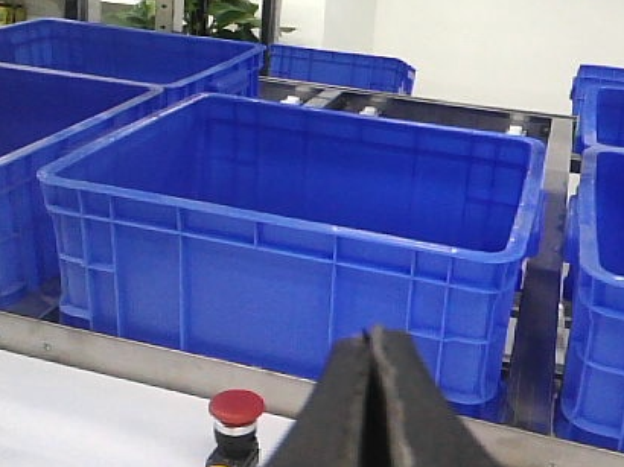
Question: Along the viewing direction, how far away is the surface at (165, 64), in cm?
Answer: 130.1

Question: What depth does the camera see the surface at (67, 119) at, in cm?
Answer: 101.9

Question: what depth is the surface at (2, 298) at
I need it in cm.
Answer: 75.8

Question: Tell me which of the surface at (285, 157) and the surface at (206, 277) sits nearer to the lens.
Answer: surface at (206, 277)

